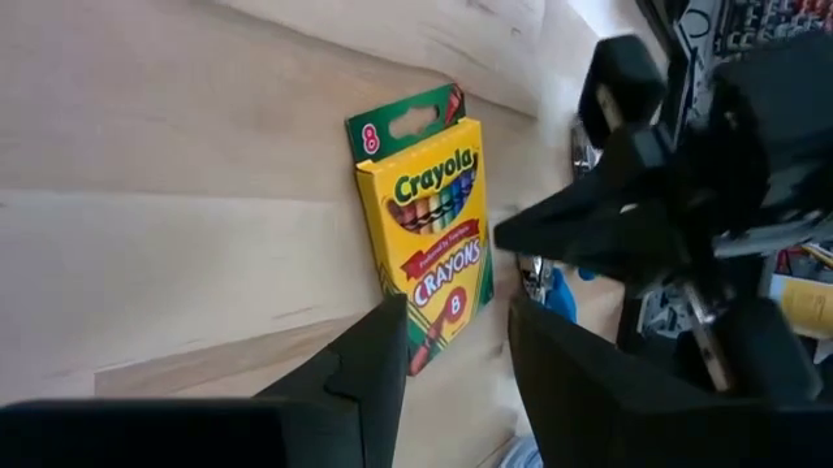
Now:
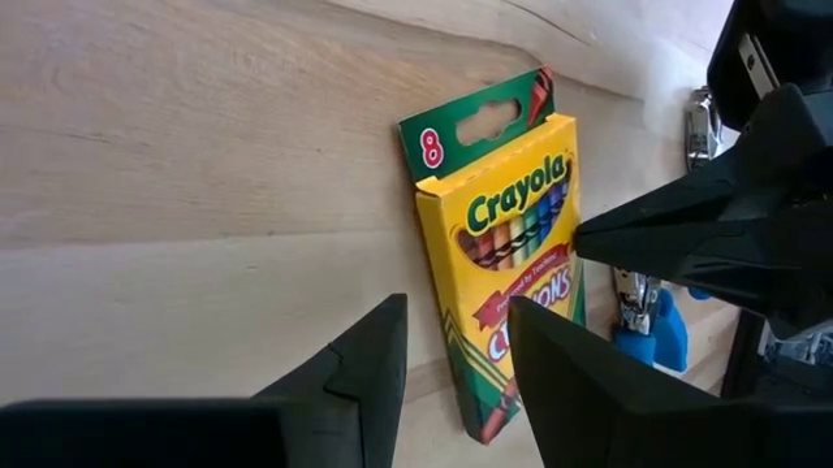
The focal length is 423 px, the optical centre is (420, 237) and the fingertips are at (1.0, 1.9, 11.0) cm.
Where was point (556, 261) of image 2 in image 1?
[468, 233]
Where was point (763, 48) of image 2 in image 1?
[613, 95]
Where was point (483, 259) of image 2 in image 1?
[408, 224]
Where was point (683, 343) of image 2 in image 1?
[573, 313]
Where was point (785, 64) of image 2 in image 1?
[627, 108]
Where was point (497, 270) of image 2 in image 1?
[419, 234]
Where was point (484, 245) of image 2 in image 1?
[409, 213]
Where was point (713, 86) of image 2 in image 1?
[582, 116]
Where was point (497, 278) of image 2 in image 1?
[420, 240]
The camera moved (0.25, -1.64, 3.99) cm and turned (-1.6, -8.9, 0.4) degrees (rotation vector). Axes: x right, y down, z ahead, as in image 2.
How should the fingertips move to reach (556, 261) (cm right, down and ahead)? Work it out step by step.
In image 1: (468, 233)
Lens distortion: small
Without the rotation = (468, 233) rotated by (1.6, 8.9, -0.4) degrees = (536, 220)
Parallax in y = 220 - 261 = -41 px
Pixels from centre = 220 - 237 = -17 px
Depth = (focal length * move down - pixels from centre * move ahead) / parallax = (423 * (-1.64) - (-17) * 3.99) / (-41) = (-693.72 - (-67.83)) / (-41) = -625.89 / (-41) = 15.3 cm
Right of the camera = (x - centre x) * depth / focal length = (556 - 420) * 15.3 / 423 = 4.9 cm
Down from the camera = (y - centre y) * depth / focal length = (261 - 237) * 15.3 / 423 = 0.9 cm
Offset = (right, down, depth) - fingertips = (4.9, 0.9, 15.3) - (1.0, 1.9, 11.0) = (3.9, -1.0, 4.3) cm
Between the fingers? no
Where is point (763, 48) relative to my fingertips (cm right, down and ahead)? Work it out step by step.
In image 1: (613, 95)
Lens distortion: small
Without the rotation = (613, 95) rotated by (1.6, 8.9, -0.4) degrees = (701, 66)
Parallax in x = 701 - 763 = -62 px
Pixels from centre = 701 - 420 = 281 px
Depth = (focal length * move right - pixels from centre * move ahead) / parallax = (423 * 0.25 - 281 * 3.99) / (-62) = (105.75 - 1121.19) / (-62) = -1015.44 / (-62) = 16.4 cm
Right of the camera ≈ 13.5 cm
Down from the camera ≈ -7.4 cm
Offset = (right, down, depth) - fingertips = (13.5, -7.4, 16.4) - (1.0, 1.9, 11.0) = (12.5, -9.3, 5.4) cm
Between the fingers? no
